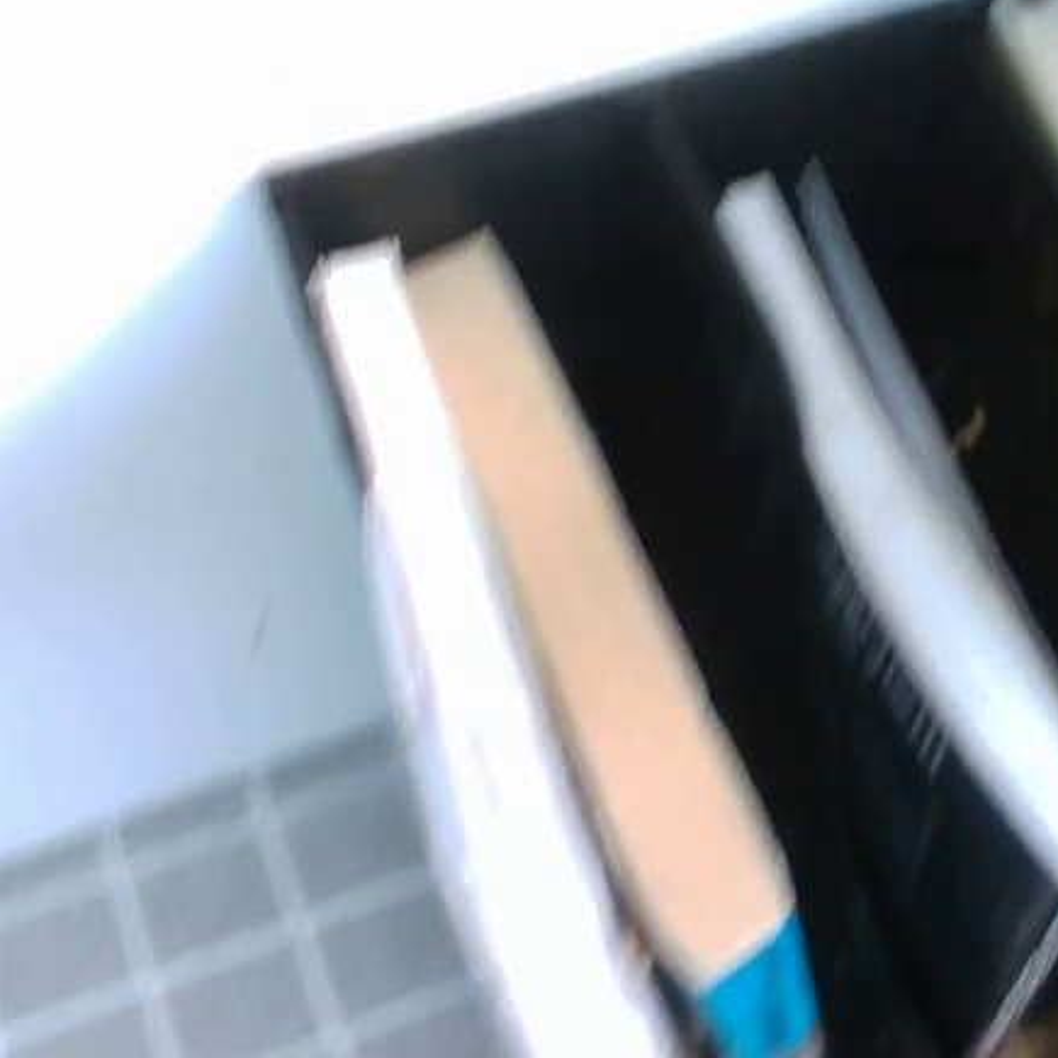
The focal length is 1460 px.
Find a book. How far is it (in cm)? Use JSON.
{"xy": [993, 820], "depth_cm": 26.1}
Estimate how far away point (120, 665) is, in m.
0.43
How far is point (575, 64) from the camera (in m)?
0.30
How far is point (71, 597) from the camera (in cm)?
39.3
